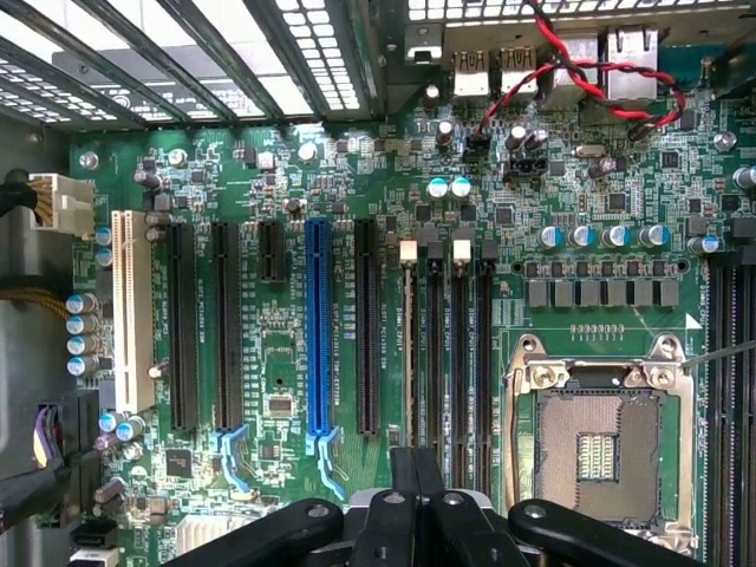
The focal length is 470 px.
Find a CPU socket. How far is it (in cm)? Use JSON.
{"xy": [597, 444], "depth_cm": 19.3}
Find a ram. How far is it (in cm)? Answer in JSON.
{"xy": [408, 343], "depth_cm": 18.9}
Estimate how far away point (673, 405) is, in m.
0.190
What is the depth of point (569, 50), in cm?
16.2
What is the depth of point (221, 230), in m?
0.197
